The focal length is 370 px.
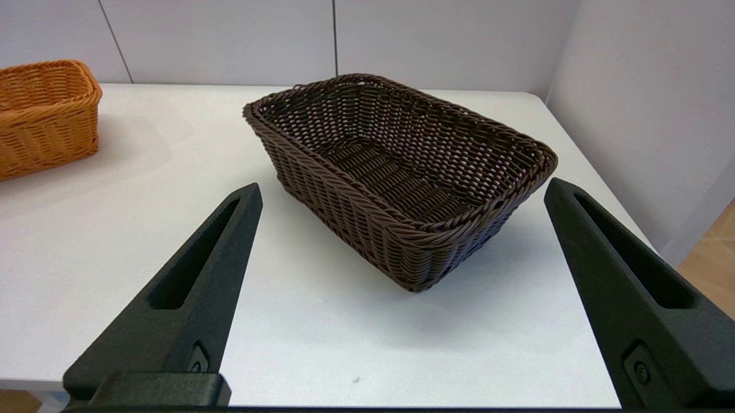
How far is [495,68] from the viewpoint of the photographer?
0.743 m

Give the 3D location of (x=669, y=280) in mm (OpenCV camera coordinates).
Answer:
(68, 16, 83)

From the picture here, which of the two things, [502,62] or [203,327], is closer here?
[203,327]

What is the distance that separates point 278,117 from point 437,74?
0.409m

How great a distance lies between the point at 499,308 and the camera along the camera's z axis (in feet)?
1.151

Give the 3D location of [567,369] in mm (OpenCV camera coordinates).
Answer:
(164, 132, 303)

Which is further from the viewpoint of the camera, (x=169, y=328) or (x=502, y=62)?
(x=502, y=62)

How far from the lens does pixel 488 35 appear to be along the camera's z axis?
27.75 inches

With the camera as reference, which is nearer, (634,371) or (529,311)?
(634,371)

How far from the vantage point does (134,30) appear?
2.366 feet

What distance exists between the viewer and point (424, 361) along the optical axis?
31.0 cm

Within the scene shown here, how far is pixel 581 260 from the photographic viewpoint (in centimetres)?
10.2

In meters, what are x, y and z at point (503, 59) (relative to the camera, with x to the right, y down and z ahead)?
(0.267, -0.297, 0.733)

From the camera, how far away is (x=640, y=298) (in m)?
0.077

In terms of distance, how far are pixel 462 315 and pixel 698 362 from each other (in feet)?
0.954

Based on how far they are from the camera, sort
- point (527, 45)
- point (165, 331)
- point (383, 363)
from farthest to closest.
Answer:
point (527, 45), point (383, 363), point (165, 331)

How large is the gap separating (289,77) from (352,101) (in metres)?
0.284

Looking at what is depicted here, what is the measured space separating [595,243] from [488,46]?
2.372ft

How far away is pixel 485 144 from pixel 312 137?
23.7 centimetres

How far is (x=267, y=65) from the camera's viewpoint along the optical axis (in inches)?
29.83

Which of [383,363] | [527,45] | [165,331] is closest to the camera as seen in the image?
[165,331]

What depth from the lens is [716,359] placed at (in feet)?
0.213

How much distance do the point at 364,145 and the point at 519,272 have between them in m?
0.292
